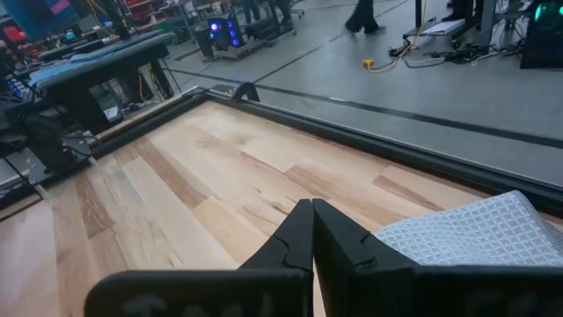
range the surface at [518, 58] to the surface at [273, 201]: 9.2ft
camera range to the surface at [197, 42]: 16.4ft
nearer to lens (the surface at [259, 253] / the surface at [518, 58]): the surface at [259, 253]
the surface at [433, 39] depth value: 10.1ft
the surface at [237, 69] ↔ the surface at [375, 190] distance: 13.8ft
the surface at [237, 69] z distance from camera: 13.9ft
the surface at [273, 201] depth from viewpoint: 1.2ft
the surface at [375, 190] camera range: 1.1ft
